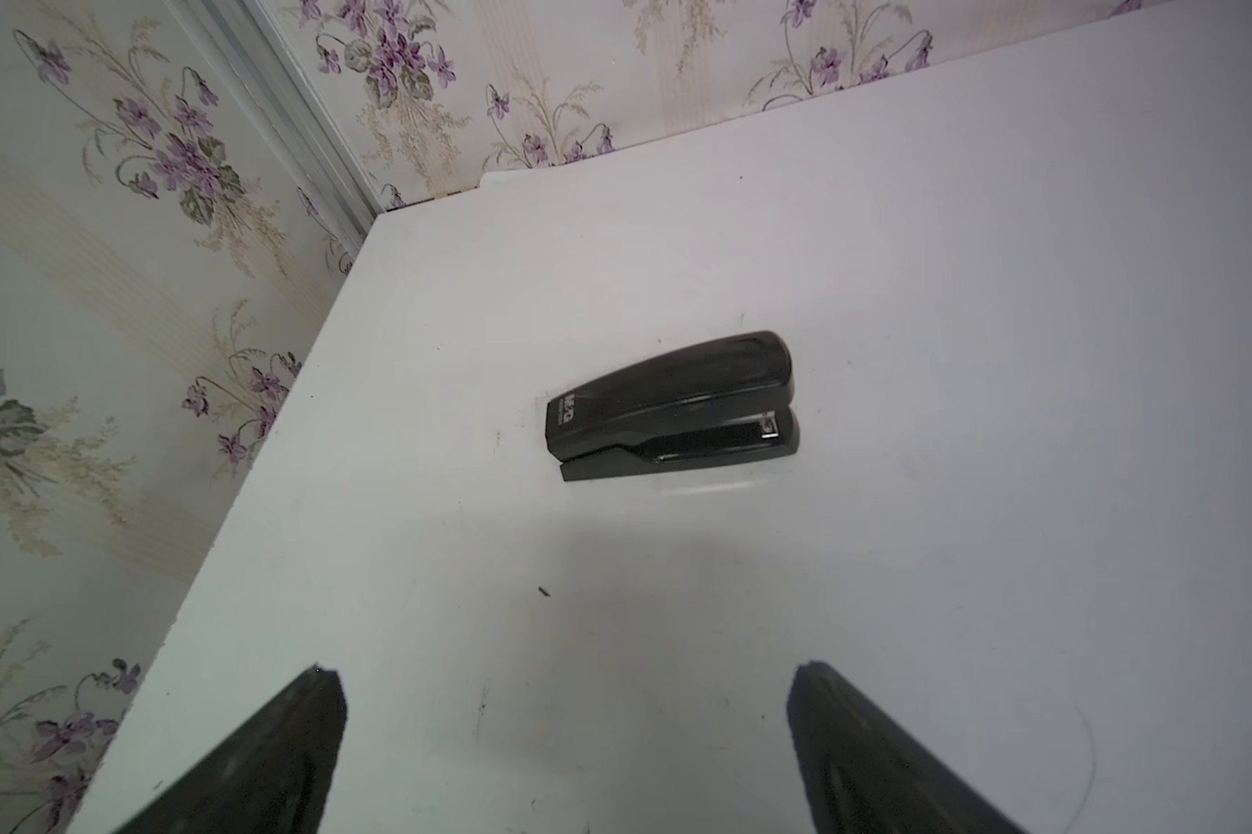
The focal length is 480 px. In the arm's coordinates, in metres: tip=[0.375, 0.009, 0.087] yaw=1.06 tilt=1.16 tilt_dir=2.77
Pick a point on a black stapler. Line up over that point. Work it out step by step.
Black stapler: at (670, 407)
Where the gripper would land: (642, 740)
Offset right in the picture ≈ 0.028 m
Offset up in the picture ≈ 0.098 m
Picture right, in the arm's axes = (cos(yaw), sin(yaw)) = (cos(1.06), sin(1.06)) = (0.489, 0.872)
Picture up, in the arm's axes = (-sin(yaw), cos(yaw)) = (-0.872, 0.489)
Move = offset right · picture right + offset up · picture up = 0.028 · (0.489, 0.872) + 0.098 · (-0.872, 0.489) = (-0.072, 0.072) m
Goal = tip + move = (0.375, 0.009) + (-0.072, 0.072) = (0.303, 0.081) m
Length of the move = √((-0.072)² + 0.072²) = 0.102 m
Lined up before the move (within 0.02 m)? 0.102 ≥ 0.02, so no
